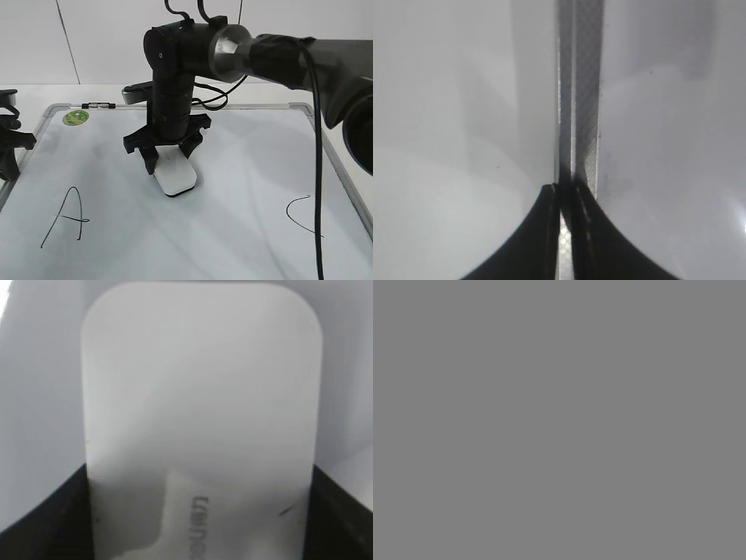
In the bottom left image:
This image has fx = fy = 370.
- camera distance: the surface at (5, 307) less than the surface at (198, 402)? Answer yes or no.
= no
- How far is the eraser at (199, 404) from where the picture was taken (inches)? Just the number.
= 3.7
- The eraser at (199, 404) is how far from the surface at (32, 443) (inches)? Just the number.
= 3.2
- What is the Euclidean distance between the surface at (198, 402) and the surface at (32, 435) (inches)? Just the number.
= 3.1
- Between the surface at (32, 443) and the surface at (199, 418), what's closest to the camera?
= surface at (199, 418)
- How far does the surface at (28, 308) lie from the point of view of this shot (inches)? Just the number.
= 5.0
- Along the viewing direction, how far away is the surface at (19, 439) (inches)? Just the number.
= 5.7
